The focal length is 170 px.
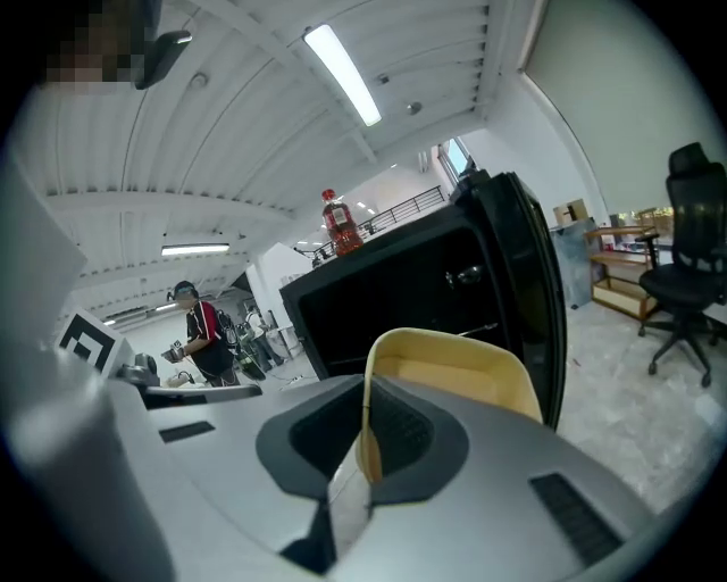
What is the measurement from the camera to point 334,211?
27.4cm

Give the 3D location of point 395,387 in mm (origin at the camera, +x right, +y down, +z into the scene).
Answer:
(16, 52, 90)

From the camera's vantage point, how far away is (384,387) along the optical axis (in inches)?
3.58

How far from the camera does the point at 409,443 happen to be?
0.218 feet

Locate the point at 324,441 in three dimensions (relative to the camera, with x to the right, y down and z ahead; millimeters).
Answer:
(-21, 73, 68)

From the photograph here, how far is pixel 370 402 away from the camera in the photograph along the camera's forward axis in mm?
98

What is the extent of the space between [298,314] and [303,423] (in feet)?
0.840

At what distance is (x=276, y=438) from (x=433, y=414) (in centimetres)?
6.3

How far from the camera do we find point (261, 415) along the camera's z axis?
0.184 feet

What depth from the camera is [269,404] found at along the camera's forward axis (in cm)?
6.4

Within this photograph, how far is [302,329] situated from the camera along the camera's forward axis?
0.299 meters

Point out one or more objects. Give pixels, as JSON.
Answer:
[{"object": "container", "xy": [454, 381]}, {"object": "fridge door", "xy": [534, 297]}, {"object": "black office chair", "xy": [687, 263]}]

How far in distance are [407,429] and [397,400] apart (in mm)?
15

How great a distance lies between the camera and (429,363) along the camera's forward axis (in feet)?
0.441
